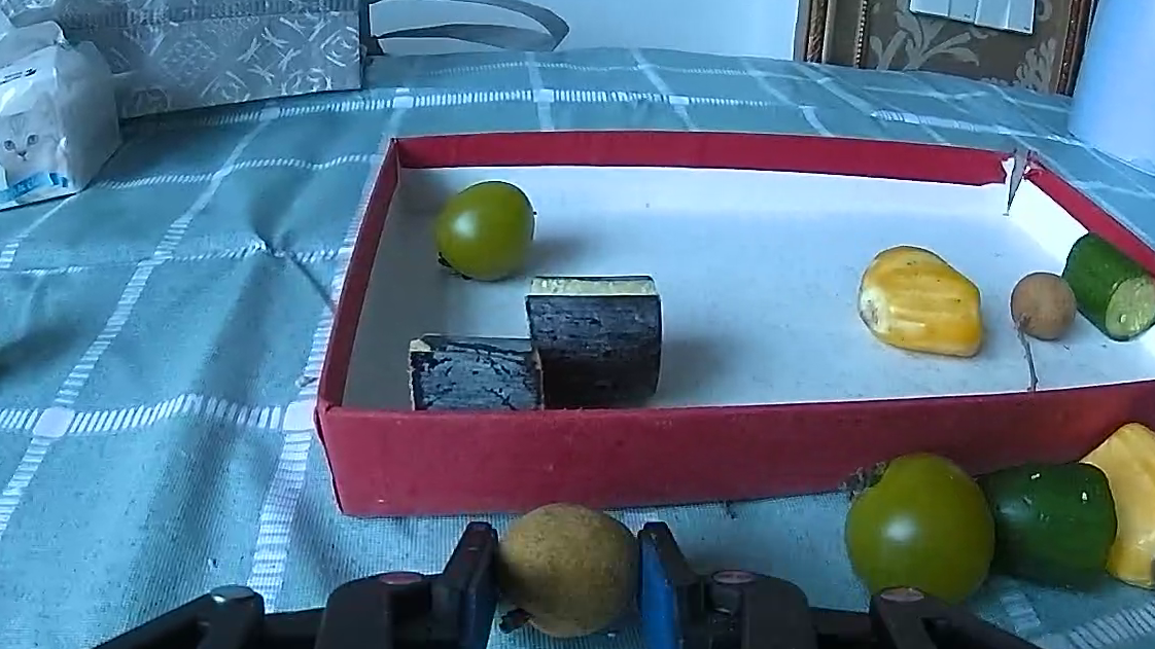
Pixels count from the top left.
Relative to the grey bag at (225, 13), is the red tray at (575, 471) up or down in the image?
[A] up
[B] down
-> B
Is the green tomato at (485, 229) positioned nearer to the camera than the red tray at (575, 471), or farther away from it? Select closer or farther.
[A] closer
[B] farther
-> B
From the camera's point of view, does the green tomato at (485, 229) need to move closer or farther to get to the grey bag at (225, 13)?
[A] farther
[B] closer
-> A
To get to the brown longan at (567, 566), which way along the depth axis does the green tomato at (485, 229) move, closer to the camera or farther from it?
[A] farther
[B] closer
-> B
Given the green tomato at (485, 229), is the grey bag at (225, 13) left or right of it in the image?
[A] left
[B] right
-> A
